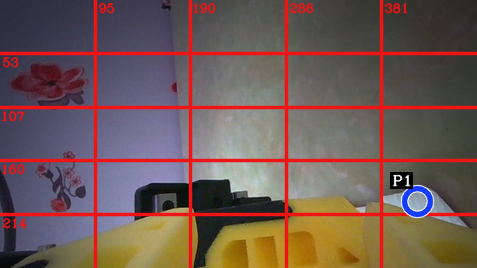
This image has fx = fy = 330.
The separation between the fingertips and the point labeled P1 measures 10.0 cm.
